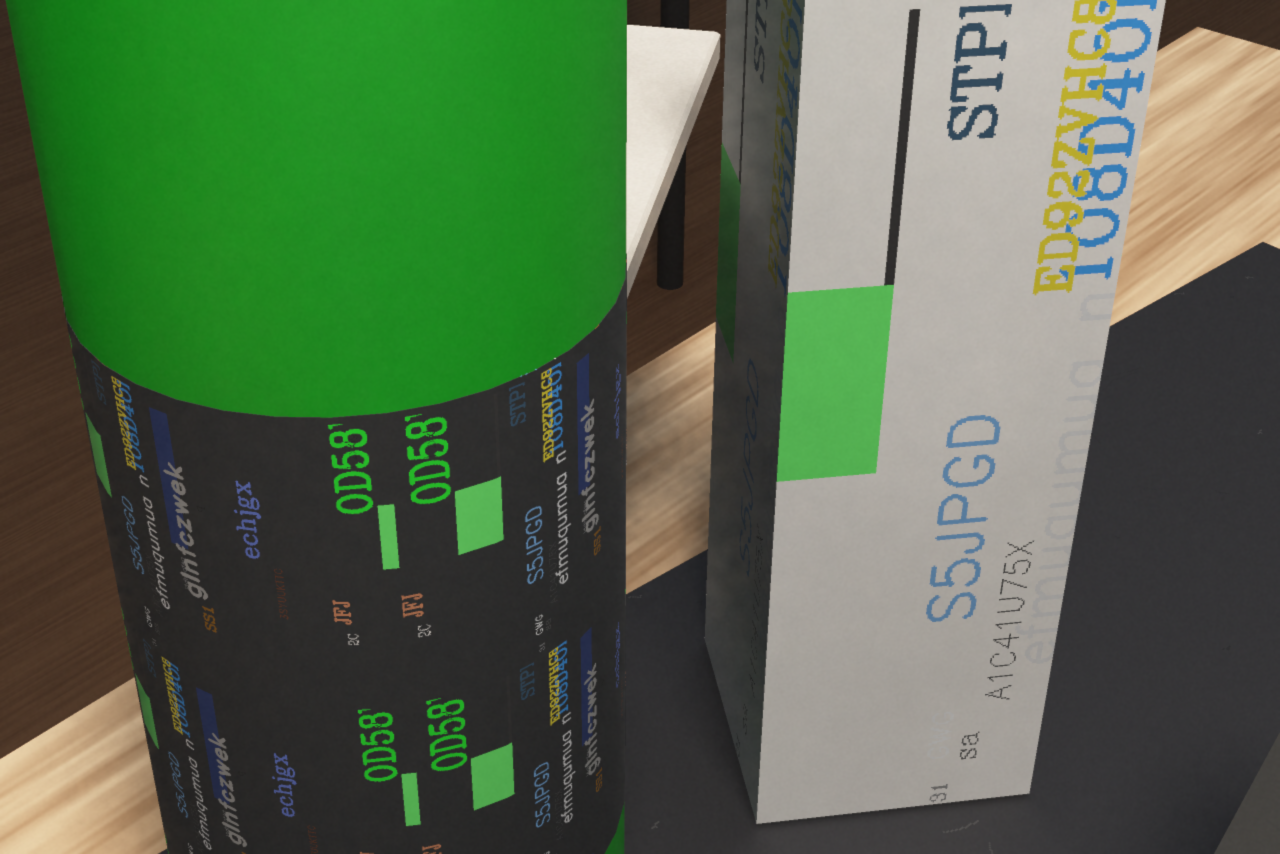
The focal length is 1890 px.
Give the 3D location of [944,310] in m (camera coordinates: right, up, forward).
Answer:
(0.055, 0.021, 0.341)

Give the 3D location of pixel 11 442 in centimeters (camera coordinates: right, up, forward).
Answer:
(-57.9, -1.4, 174.0)

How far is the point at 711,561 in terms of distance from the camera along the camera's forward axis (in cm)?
44.0

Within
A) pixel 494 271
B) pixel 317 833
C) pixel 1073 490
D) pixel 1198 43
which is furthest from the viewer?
pixel 1198 43

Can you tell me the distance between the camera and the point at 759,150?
34.8cm

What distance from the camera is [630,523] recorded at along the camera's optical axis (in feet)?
1.643

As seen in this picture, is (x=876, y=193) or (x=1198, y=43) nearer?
(x=876, y=193)

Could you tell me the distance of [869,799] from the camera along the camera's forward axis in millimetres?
410

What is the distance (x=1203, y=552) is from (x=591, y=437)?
25.3cm

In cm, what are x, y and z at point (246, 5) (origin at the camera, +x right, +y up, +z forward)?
(-4.8, 5.1, 22.9)

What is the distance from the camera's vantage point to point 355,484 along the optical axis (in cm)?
26.9

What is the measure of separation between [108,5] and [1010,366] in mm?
183

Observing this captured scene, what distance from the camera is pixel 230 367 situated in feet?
0.851

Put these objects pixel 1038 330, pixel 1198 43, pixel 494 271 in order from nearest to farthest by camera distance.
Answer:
1. pixel 494 271
2. pixel 1038 330
3. pixel 1198 43

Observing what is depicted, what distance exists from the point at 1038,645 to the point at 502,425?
163mm

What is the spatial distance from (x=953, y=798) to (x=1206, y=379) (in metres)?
0.200

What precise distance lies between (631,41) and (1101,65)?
151mm

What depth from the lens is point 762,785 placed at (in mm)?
403

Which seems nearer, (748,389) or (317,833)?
(317,833)

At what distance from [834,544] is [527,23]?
0.507ft

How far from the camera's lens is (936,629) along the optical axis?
38.5 centimetres

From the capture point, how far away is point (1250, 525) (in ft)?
1.641
